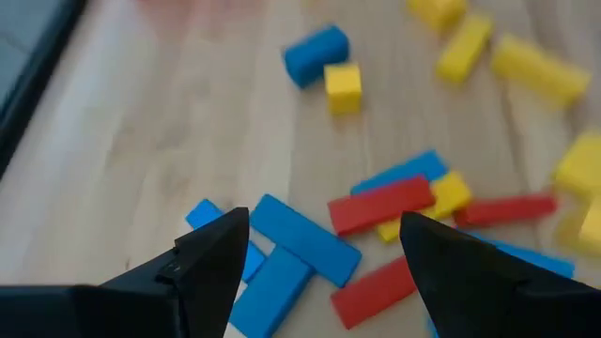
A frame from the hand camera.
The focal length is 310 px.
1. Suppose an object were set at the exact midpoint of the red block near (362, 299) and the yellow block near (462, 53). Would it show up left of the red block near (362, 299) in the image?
No.
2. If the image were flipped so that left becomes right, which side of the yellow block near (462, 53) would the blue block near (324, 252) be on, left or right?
Right.
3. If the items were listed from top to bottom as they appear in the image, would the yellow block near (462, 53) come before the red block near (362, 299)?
Yes.
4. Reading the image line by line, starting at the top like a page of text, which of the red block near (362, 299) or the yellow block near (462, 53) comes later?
The red block.
